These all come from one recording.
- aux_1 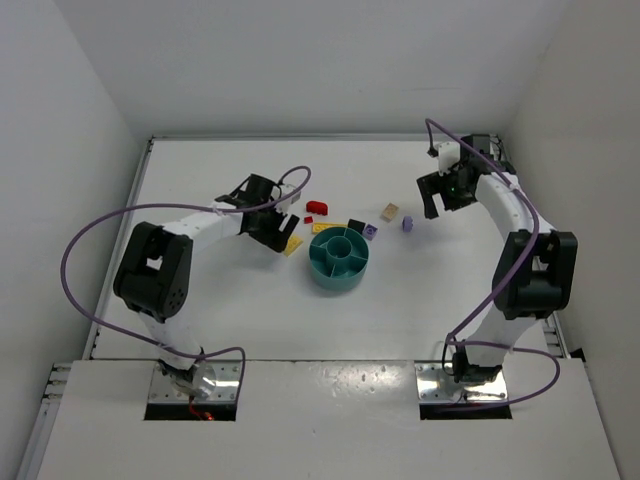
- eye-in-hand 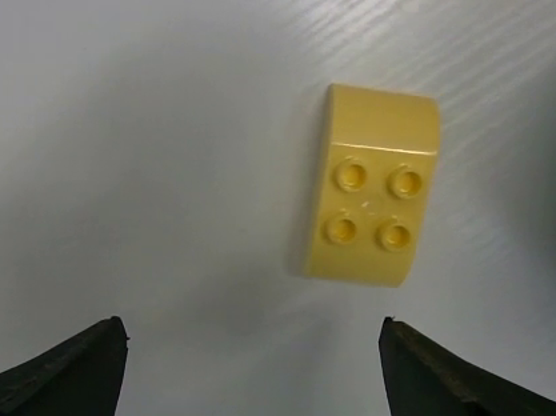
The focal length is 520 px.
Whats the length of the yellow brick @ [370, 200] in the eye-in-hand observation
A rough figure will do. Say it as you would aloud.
six centimetres
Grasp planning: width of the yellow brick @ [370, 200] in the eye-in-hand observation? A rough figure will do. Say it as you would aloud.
three centimetres
